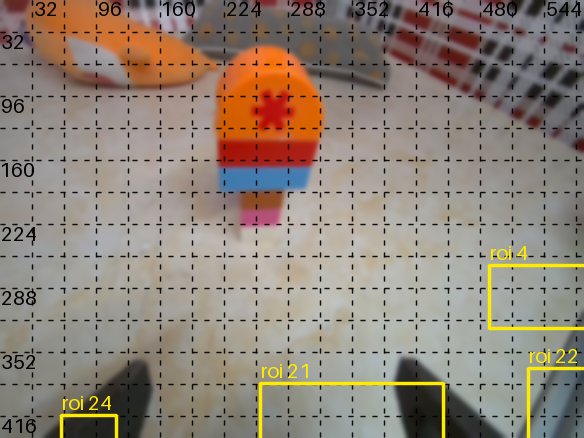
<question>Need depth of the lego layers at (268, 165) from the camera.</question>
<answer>174 mm.</answer>
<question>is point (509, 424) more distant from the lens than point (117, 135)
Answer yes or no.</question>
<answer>No.</answer>
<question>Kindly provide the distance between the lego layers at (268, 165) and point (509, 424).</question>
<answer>216 mm.</answer>
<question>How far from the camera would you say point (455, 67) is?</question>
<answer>611 mm.</answer>
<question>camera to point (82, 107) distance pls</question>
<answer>313 mm.</answer>
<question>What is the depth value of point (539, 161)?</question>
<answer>413 mm.</answer>
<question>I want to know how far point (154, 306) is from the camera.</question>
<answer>179 mm.</answer>
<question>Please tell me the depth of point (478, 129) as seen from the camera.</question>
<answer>449 mm.</answer>
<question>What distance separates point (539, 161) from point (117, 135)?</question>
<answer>566 mm.</answer>
